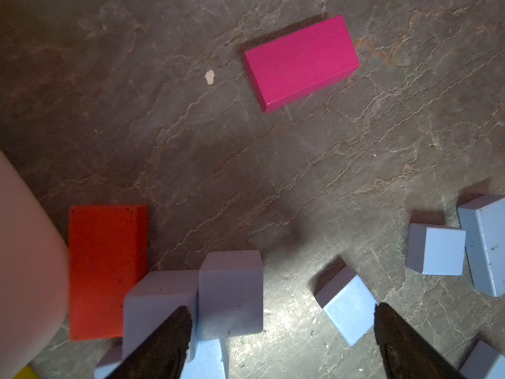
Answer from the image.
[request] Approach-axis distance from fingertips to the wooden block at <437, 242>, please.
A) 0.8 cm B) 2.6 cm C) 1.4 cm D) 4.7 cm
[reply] D) 4.7 cm
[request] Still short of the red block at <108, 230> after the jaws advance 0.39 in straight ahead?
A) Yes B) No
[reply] A) Yes
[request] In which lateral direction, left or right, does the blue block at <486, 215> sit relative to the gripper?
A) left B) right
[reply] B) right
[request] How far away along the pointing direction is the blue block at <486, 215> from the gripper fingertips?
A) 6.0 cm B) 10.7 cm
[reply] A) 6.0 cm
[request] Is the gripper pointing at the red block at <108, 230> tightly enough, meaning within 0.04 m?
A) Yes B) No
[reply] B) No
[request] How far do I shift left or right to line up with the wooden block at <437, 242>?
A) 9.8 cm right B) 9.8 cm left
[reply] A) 9.8 cm right
